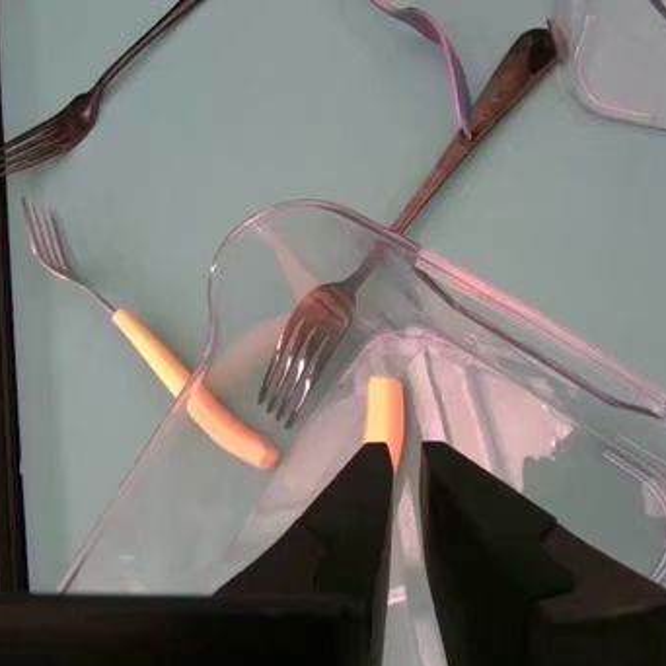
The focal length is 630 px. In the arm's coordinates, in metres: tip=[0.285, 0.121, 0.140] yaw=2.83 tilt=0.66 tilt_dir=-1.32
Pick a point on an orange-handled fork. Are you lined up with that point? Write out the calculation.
Orange-handled fork: at (384, 413)
Going straight down, the gripper lands at: (517, 475)
Gap right in the picture ≈ -0.048 m
Gap up in the picture ≈ 0.024 m
Picture right, in the arm's axes = (cos(yaw), sin(yaw)) = (cos(2.83), sin(2.83)) = (-0.952, 0.307)
Picture up, in the arm's axes = (-sin(yaw), cos(yaw)) = (-0.307, -0.952)
Move = gap right * picture right + gap up * picture up = -0.048 * (-0.952, 0.307) + 0.024 * (-0.307, -0.952) = (0.038, -0.038) m
Target = tip + move = (0.285, 0.121) + (0.038, -0.038) = (0.323, 0.083) m
Distance to move = sqrt(0.038^2 + (-0.038)^2) = 0.054 m
Lined up (within 0.02 m)? 0.054 >= 0.02, so no
